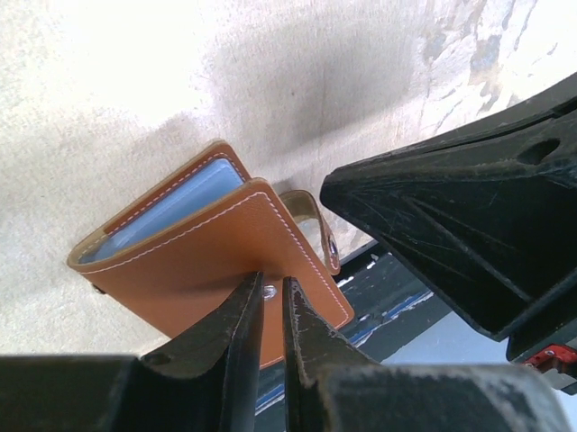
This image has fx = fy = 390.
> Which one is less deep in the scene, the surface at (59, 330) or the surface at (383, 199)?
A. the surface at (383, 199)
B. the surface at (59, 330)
A
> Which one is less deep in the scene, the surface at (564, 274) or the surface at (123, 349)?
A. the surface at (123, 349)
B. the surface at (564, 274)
B
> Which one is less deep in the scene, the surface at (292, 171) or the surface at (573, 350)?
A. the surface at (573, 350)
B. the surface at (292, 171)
A
